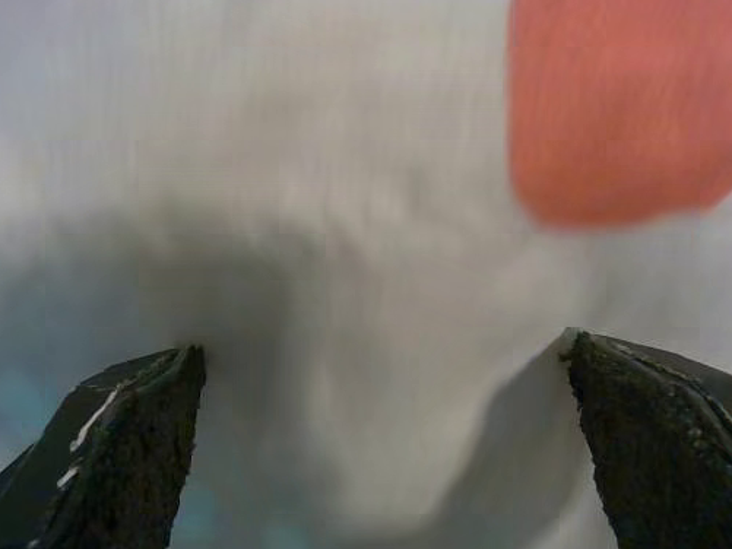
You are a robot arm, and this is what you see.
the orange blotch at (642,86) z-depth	91mm
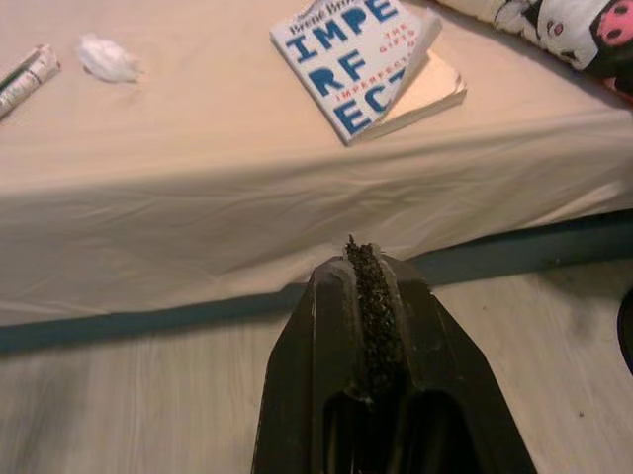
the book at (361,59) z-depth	398mm
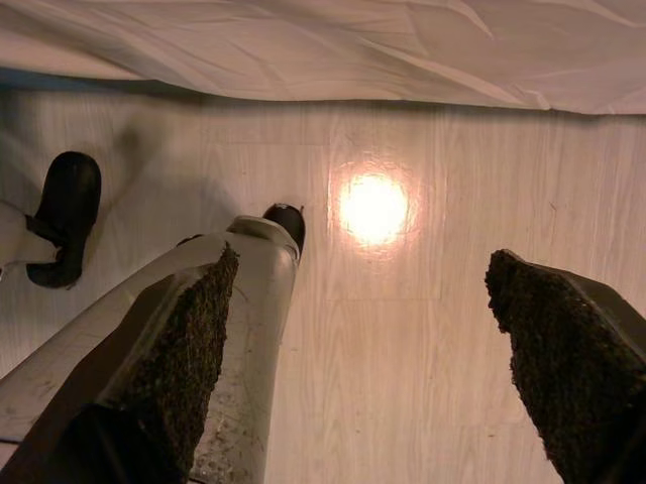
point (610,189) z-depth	671mm
